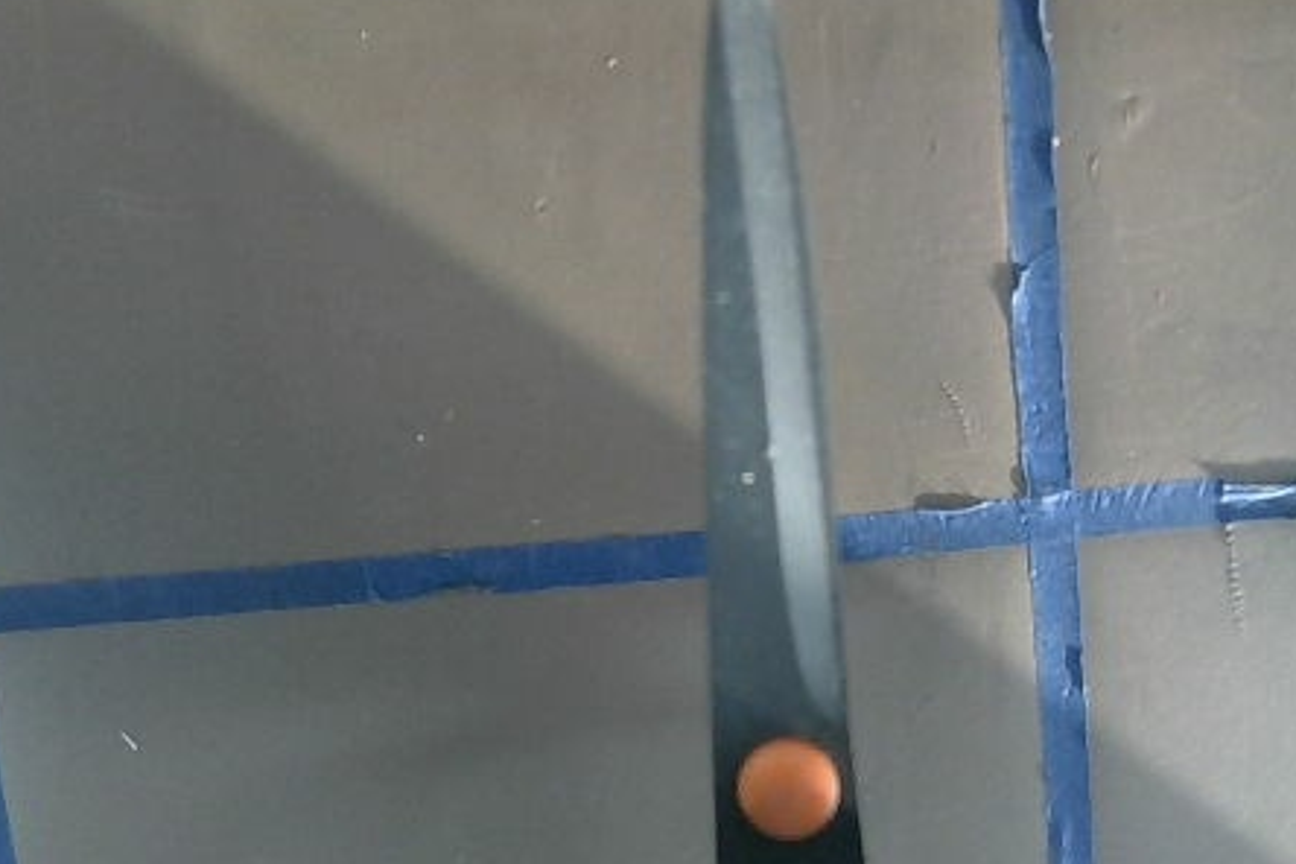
A grasp on the orange pivot at pixel (786, 780) requires a jaw opening of about one centimetre.
